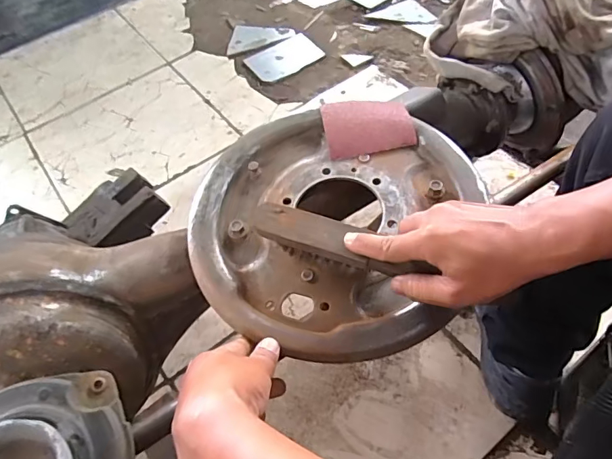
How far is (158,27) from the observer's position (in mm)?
1300

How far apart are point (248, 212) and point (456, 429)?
45.1 centimetres

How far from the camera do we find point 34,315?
1.291 ft

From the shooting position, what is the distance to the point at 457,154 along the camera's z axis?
47.4cm

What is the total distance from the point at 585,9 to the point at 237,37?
0.949m

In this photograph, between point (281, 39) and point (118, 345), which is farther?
point (281, 39)

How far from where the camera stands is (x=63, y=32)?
131.5 cm

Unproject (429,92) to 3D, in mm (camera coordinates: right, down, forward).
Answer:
(154, -171, 556)

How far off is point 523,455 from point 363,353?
16.08 inches

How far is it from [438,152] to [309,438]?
1.489 ft

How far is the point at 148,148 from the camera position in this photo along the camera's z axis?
3.425ft

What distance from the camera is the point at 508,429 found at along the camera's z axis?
0.636m

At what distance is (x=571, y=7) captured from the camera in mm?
475

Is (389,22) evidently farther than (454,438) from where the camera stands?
Yes

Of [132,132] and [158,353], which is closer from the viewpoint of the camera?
[158,353]

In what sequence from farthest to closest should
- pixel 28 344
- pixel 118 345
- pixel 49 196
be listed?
pixel 49 196, pixel 118 345, pixel 28 344

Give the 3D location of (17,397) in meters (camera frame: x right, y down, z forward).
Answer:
(-0.212, 0.124, 0.350)

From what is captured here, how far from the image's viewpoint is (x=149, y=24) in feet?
4.290

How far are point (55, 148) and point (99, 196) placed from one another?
1.514 feet

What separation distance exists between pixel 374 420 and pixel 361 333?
35.6 cm

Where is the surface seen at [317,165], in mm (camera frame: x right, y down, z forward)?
(14, -71, 504)

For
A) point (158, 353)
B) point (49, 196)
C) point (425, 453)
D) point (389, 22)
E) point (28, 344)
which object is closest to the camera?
point (28, 344)

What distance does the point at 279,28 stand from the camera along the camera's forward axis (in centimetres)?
126.2
